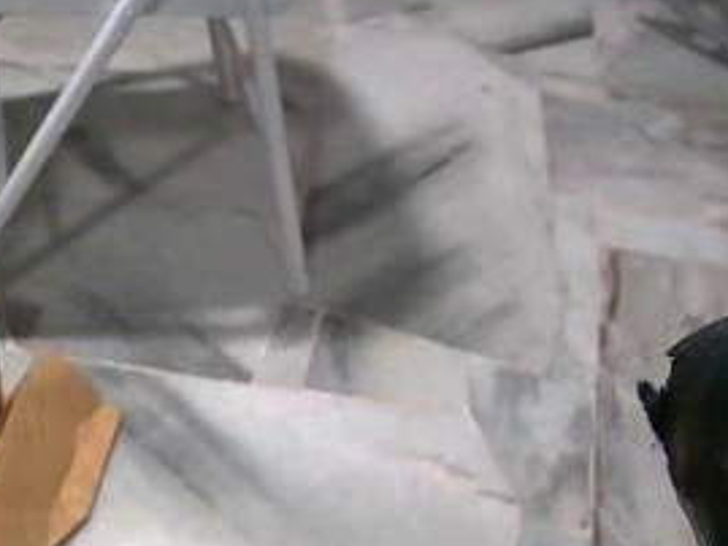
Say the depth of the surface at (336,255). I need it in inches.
The surface at (336,255) sits about 51.1 inches away.

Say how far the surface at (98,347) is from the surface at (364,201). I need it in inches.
Close to 16.1 inches.

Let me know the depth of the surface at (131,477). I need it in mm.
The camera is 1020 millimetres from the surface at (131,477).

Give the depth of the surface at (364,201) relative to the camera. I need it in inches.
It's 54.3 inches away.

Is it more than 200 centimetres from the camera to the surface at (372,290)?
no

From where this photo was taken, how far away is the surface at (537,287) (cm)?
The surface at (537,287) sits about 131.3 centimetres away.

